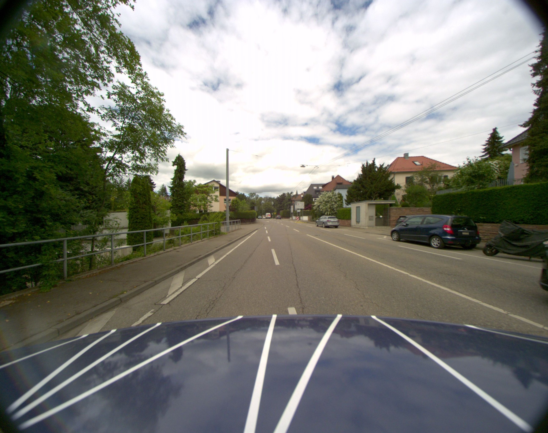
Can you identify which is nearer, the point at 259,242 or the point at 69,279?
the point at 69,279

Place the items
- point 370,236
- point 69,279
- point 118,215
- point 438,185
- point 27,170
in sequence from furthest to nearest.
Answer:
point 438,185
point 118,215
point 370,236
point 69,279
point 27,170

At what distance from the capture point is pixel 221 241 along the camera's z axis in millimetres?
12365

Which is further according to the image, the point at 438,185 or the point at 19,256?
the point at 438,185

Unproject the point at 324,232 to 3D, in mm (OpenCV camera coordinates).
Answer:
(4793, 1286, 18634)

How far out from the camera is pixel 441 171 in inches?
1183

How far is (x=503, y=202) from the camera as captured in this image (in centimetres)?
925

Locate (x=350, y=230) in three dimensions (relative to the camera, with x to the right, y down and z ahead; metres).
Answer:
(8.01, 1.29, 20.35)

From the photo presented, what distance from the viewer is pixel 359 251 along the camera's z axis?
8.57 meters

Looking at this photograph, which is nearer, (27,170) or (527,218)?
(27,170)

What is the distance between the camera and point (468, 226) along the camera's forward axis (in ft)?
28.5

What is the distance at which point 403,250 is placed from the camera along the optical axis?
892 cm

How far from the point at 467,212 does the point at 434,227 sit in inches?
155

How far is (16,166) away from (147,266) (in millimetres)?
3785

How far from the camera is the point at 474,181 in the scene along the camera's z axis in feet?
36.7

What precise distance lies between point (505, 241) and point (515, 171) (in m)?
19.5

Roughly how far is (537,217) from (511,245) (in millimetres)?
3425

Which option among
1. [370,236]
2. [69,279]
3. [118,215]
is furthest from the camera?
[118,215]

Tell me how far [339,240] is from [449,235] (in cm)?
521

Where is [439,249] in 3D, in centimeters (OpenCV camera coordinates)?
(738, 136, 864)

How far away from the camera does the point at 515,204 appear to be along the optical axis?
880cm

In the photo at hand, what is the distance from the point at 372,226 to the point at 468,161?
34.7 feet

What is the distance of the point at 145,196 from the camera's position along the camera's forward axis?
14942mm
